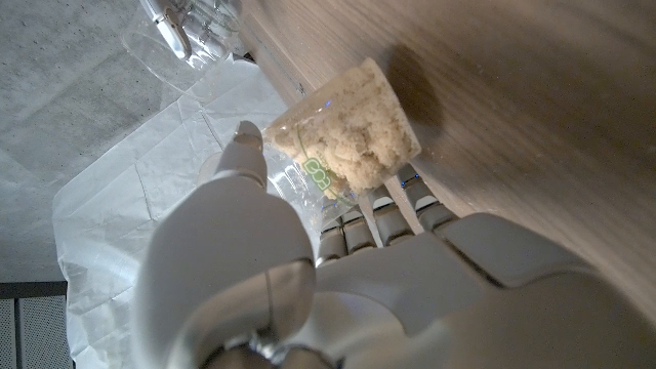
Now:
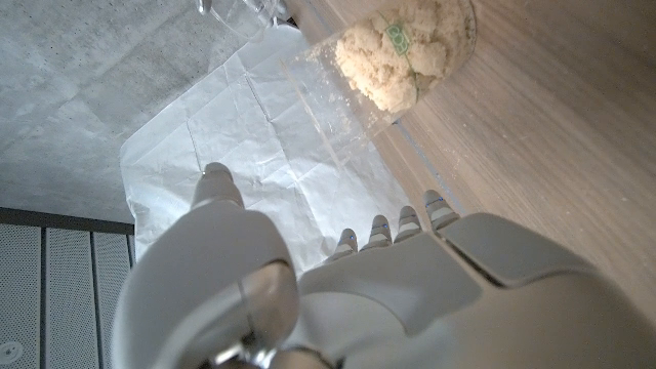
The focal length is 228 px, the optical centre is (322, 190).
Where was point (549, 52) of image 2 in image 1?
[516, 131]
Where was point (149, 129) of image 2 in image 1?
[89, 174]
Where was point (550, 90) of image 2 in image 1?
[521, 171]
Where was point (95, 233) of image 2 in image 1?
[22, 299]
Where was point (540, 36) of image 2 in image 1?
[503, 111]
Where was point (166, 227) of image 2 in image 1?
[108, 289]
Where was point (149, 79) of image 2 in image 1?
[88, 120]
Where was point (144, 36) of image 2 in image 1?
[79, 75]
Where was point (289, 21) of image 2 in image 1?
[246, 56]
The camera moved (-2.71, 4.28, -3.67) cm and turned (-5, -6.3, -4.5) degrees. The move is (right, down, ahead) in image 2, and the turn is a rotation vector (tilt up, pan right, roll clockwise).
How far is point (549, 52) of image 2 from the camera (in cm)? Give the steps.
In image 1: (516, 131)
Lens distortion: small, but non-square pixels can throw off triangulation
Depth ≈ 11.9 cm
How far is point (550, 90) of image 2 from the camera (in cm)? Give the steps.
In image 1: (521, 171)
Lens distortion: small, but non-square pixels can throw off triangulation
Depth ≈ 12.9 cm
